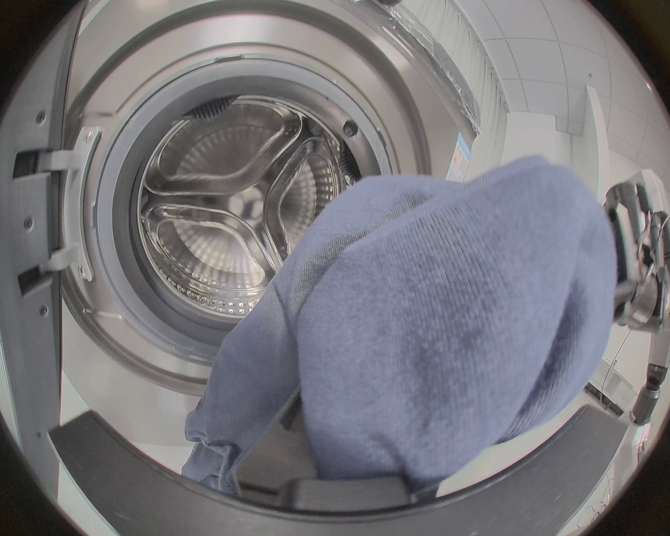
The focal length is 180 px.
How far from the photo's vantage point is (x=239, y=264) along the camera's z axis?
1.399 feet

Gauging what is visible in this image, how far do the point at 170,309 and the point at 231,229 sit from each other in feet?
0.88

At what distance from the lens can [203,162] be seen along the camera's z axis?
0.30m

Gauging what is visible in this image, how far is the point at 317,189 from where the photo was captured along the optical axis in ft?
1.53

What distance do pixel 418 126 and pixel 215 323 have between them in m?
0.38

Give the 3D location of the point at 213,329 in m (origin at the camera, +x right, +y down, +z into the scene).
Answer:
(-0.162, 0.084, 0.207)

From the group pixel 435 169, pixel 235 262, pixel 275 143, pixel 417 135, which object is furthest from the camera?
pixel 235 262

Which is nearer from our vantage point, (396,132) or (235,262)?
(396,132)

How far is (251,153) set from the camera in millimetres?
335

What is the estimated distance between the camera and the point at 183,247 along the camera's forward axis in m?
0.34

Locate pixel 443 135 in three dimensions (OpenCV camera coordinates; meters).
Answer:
(0.158, -0.193, 0.202)

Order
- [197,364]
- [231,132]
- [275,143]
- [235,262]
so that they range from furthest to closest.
[235,262], [275,143], [231,132], [197,364]

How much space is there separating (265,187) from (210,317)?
0.30 m

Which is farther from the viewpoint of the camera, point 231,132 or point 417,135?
point 231,132

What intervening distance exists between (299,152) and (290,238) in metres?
0.22

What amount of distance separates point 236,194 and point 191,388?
37.4 cm

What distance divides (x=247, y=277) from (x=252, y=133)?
347 mm

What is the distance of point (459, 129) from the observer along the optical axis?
0.703 ft

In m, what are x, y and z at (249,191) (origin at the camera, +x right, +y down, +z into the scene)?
(-0.193, -0.171, 0.369)

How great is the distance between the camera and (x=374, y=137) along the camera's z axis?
164 millimetres

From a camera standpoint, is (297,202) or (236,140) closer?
(236,140)

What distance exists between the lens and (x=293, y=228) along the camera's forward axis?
47.5 cm

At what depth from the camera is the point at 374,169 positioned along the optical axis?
18.9cm
